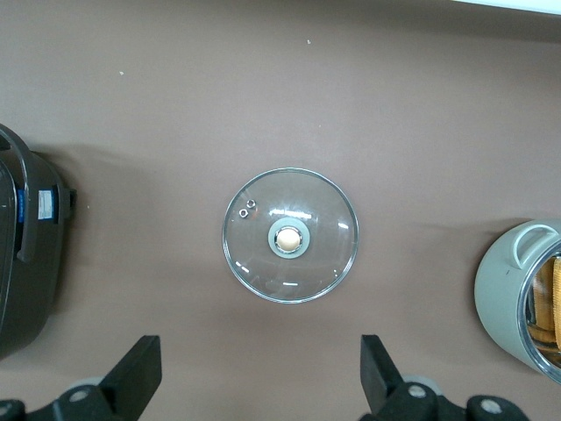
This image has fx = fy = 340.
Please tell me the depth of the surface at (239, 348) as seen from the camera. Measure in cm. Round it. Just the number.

62

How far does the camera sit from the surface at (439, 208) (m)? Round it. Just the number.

0.59

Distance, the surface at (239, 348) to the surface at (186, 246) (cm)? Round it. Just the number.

21

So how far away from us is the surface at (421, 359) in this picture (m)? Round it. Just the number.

0.61

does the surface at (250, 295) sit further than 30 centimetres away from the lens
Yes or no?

yes

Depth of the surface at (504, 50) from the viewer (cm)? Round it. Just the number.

57

